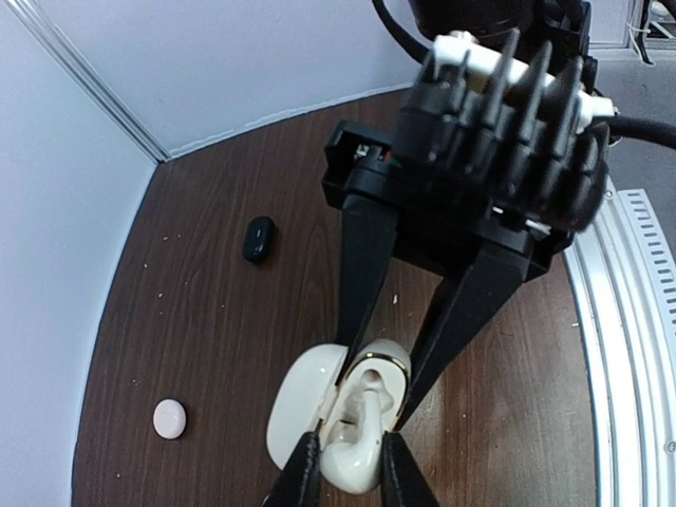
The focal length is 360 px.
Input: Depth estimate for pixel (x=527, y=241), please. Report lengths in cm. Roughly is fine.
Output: 12 cm
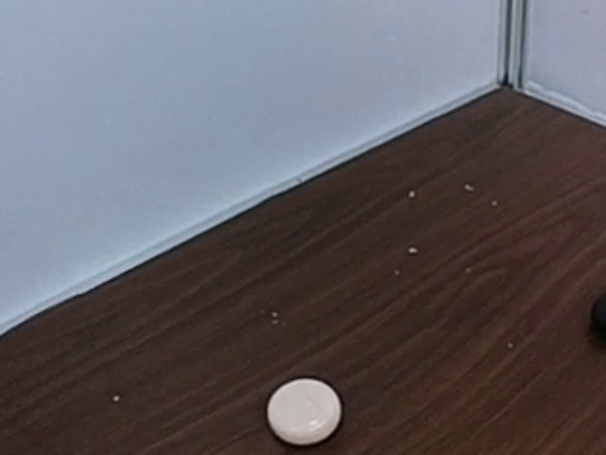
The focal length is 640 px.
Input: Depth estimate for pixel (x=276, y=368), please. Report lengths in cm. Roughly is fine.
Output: 47 cm
